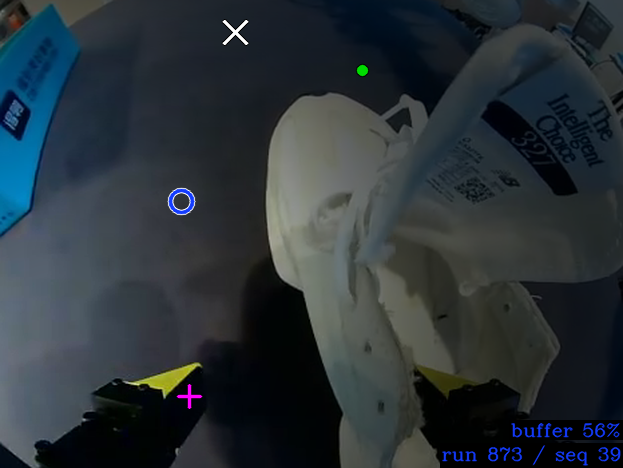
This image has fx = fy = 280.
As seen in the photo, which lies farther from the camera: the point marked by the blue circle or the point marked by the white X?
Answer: point marked by the white X
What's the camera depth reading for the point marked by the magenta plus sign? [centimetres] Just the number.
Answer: 8.2
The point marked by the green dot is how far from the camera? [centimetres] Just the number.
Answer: 25.5
